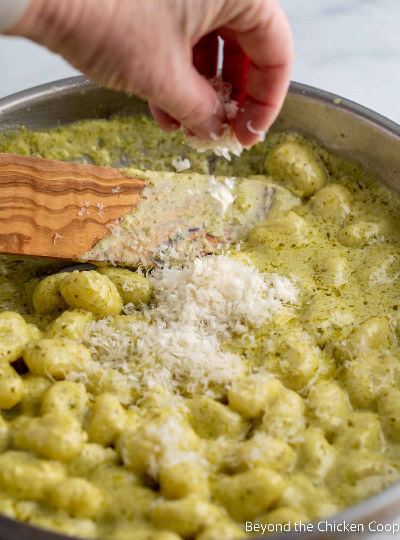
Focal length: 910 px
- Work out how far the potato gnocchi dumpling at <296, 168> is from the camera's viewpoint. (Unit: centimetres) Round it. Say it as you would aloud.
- Forty-three centimetres
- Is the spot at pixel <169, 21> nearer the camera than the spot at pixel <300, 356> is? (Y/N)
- Y
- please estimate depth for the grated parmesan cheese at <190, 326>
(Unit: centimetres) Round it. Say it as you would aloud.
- Thirty-five centimetres
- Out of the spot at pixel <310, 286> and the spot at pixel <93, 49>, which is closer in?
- The spot at pixel <93, 49>
